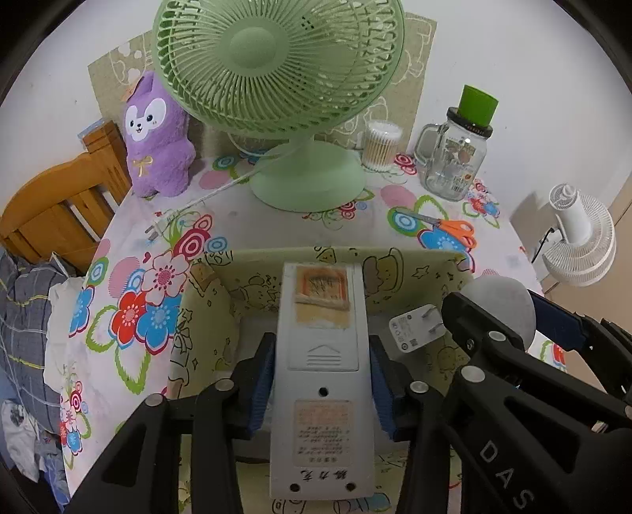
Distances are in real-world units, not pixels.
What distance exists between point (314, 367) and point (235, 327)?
4.81 inches

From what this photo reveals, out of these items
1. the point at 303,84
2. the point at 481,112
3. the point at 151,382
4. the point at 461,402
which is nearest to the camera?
the point at 461,402

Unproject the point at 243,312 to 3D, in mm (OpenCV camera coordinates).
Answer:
(-66, 31, 206)

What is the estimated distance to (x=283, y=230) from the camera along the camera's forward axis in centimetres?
29.2

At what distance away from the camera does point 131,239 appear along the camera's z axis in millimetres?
282

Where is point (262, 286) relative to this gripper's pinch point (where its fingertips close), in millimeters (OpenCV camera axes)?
(-41, -28, 42)

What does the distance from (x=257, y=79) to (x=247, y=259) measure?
0.139 m

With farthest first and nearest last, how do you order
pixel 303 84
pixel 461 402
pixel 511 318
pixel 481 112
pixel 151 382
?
1. pixel 481 112
2. pixel 151 382
3. pixel 303 84
4. pixel 511 318
5. pixel 461 402

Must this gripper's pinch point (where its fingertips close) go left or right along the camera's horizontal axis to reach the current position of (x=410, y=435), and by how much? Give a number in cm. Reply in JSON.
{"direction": "right", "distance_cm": 2.9}

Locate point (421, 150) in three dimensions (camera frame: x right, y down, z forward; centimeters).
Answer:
(17.3, -21.2, 34.4)

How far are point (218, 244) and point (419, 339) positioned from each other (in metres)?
0.243

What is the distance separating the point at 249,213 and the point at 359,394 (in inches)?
10.83

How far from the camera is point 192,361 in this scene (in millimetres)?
124

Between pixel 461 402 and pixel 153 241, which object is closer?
pixel 461 402

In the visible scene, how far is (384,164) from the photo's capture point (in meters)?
0.360

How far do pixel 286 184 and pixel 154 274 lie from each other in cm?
21.2

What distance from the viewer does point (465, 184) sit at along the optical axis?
0.302 m

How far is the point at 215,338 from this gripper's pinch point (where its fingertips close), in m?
0.080

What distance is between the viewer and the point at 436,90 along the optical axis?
0.975 feet

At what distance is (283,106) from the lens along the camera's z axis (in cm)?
16.1

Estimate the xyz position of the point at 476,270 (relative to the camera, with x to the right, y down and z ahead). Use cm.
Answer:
(20.6, -0.8, 27.1)

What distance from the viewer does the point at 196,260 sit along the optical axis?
0.146 m

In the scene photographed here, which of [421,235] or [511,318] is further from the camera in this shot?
[421,235]

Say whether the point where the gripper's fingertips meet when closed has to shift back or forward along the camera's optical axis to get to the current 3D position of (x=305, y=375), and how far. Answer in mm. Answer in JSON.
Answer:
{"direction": "back", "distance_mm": 34}

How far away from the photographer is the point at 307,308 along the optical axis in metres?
0.115

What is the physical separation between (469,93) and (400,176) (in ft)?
0.616

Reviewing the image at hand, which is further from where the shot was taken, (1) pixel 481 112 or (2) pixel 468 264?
(1) pixel 481 112
